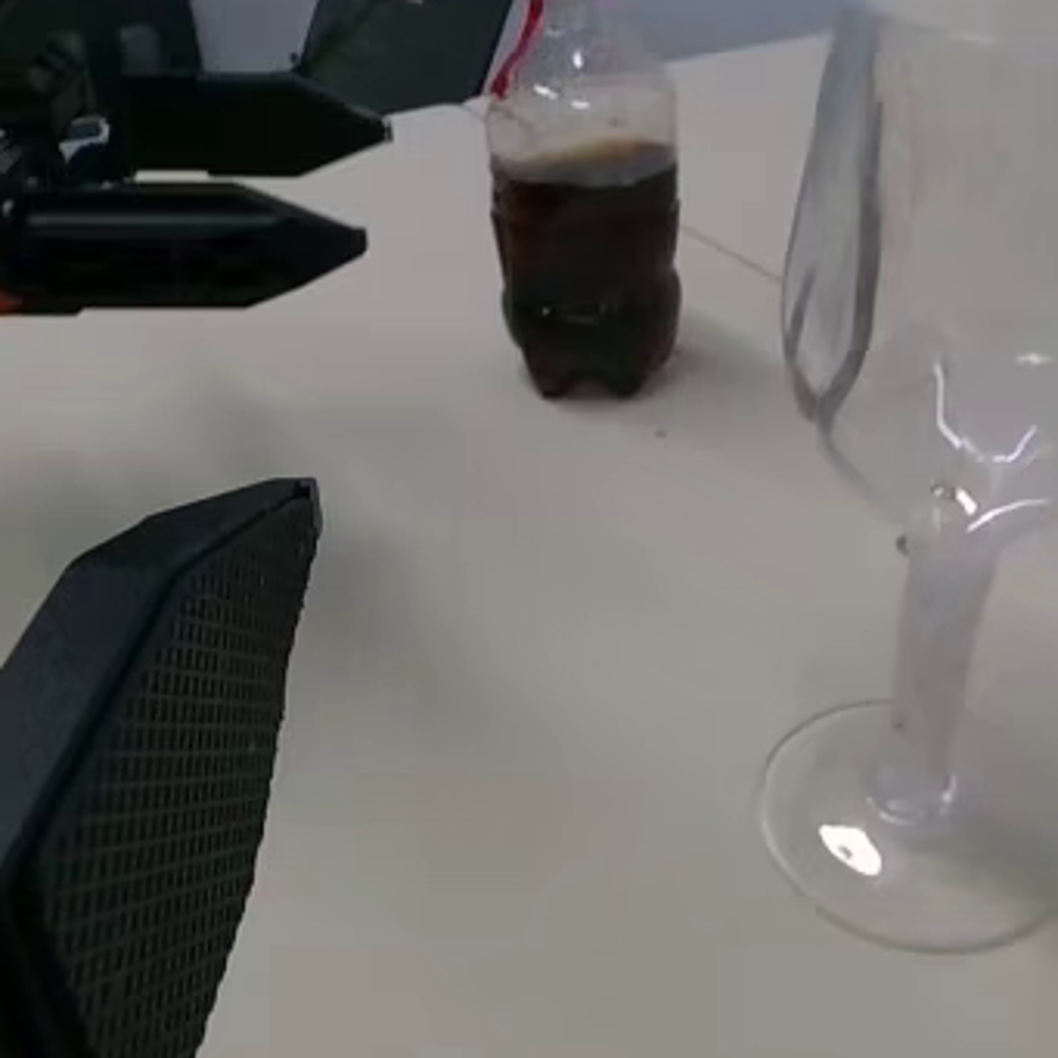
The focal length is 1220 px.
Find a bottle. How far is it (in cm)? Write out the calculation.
Location: (578, 119)
Edges: (492, 164), (675, 159)
Apparent size = √((675 − 492)² + (164 − 159)²) = 183 px
True size ≈ 5.8 cm
Depth = focal length × true size ÷ apparent size = 1220 × 5.8 ÷ 183 = 38.7 cm
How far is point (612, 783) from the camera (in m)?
0.271
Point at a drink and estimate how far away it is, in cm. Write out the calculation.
Location: (587, 221)
Edges: (586, 147), (586, 380)
Apparent size = 380 − 147 = 233 px
True size ≈ 7.6 cm
Depth = focal length × true size ÷ apparent size = 1220 × 7.6 ÷ 233 = 39.8 cm
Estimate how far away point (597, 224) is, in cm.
38.4
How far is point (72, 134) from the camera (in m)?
0.284
